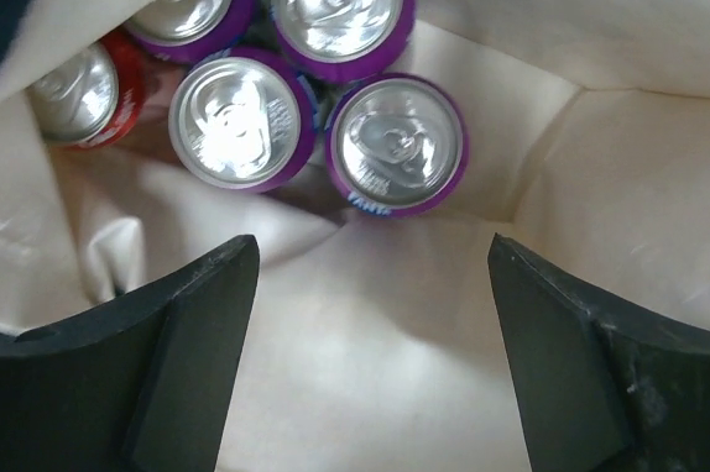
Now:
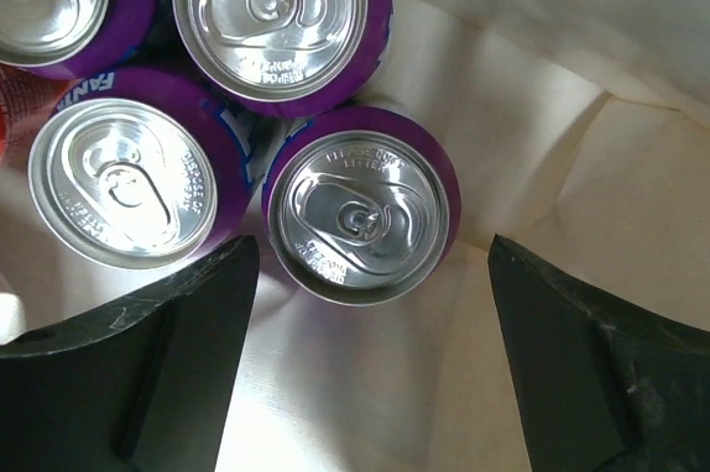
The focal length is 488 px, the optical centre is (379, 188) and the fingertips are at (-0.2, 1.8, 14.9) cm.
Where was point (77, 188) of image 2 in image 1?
[201, 124]
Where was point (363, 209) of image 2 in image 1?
[400, 135]
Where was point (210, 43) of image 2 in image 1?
[294, 27]
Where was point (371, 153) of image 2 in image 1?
[405, 95]
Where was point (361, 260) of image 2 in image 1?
[399, 175]
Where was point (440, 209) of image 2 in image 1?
[455, 137]
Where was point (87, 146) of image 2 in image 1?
[211, 94]
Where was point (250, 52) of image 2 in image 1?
[322, 30]
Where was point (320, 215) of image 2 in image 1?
[370, 140]
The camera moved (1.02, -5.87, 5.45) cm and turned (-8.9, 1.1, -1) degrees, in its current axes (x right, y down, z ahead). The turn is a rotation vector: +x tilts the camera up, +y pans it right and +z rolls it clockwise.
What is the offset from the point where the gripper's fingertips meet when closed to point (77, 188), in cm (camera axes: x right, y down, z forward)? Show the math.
In image 1: (201, 124)
Lens distortion: small
With the camera's turn undone = (201, 124) rotated by (8.9, -1.1, 1) degrees = (186, 40)
Parallax in y = 40 - 188 = -148 px
Pixels from centre = 40 - 188 = -148 px
Depth = (focal length × move down - pixels from centre × move ahead) / parallax = (488 × (-5.87) - (-148) × 5.45) / (-148) = (-2864.56 - (-806.6)) / (-148) = -2057.96 / (-148) = 13.9 cm
Right of the camera = (x - centre x) × depth / focal length = (77 - 379) × 13.9 / 488 = -8.6 cm
Down from the camera = (y - centre y) × depth / focal length = (188 - 188) × 13.9 / 488 = 0.0 cm
From the fingertips = (right, down, depth) - fingertips = (-8.6, 0.0, 13.9) - (-0.2, 1.8, 14.9) = (-8.4, -1.8, -1.0) cm
If I closed now, would that point be between the fingertips? no
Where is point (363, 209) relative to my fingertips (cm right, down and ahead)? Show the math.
In image 1: (400, 135)
Lens distortion: small
With the camera's turn undone = (400, 135) rotated by (8.9, -1.1, 1) degrees = (393, 57)
Parallax in y = 57 - 209 = -152 px
Pixels from centre = 57 - 188 = -131 px
Depth = (focal length × move down - pixels from centre × move ahead) / parallax = (488 × (-5.87) - (-131) × 5.45) / (-152) = (-2864.56 - (-713.95)) / (-152) = -2150.61 / (-152) = 14.1 cm
Right of the camera = (x - centre x) × depth / focal length = (363 - 379) × 14.1 / 488 = -0.5 cm
Down from the camera = (y - centre y) × depth / focal length = (209 - 188) × 14.1 / 488 = 0.6 cm
From the fingertips = (right, down, depth) - fingertips = (-0.5, 0.6, 14.1) - (-0.2, 1.8, 14.9) = (-0.3, -1.2, -0.8) cm
If I closed now, would that point be between the fingertips? maybe
